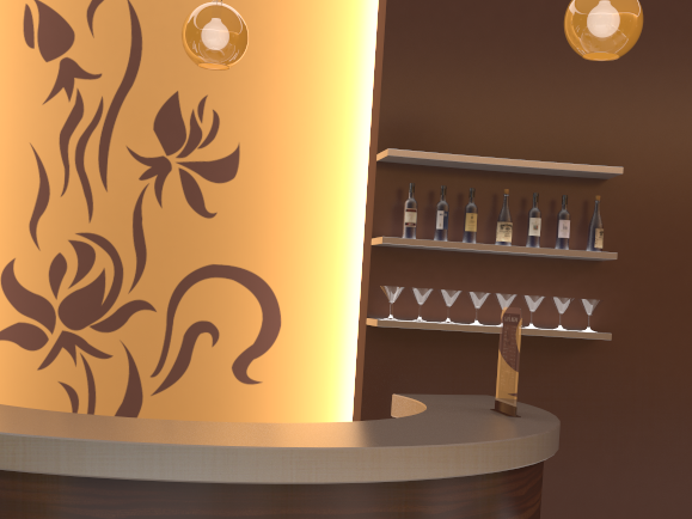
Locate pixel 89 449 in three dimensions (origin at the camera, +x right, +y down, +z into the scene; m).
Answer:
(-0.67, 0.50, 2.76)

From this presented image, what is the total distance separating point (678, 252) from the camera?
579 centimetres

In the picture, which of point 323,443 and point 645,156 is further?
point 645,156

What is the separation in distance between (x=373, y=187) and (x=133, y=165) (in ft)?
4.52

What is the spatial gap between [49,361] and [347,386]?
5.73 ft

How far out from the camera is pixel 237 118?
618cm

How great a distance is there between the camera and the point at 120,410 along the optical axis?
593 centimetres

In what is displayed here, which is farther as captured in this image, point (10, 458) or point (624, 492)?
point (624, 492)

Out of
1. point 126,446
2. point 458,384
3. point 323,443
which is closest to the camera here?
point 126,446

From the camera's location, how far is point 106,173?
5.93 m

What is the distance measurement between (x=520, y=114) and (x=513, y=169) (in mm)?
343

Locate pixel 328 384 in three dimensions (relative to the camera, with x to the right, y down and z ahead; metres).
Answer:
(-0.11, 0.75, 6.34)

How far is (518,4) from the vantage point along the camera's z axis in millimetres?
5796

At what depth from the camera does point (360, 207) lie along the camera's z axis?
21.1 feet

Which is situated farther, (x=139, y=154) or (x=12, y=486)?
(x=139, y=154)

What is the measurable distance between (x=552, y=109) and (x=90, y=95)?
253 cm

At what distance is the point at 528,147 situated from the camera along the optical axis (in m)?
5.78

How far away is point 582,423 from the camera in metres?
5.75

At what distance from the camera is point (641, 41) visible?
5831 mm

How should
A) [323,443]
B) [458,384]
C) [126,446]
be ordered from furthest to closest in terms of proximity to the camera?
[458,384] → [323,443] → [126,446]

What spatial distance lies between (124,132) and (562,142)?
241 cm

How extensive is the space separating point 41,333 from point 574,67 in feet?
10.6

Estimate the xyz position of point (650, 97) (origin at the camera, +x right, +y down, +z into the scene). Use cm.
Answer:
(165, -88, 582)
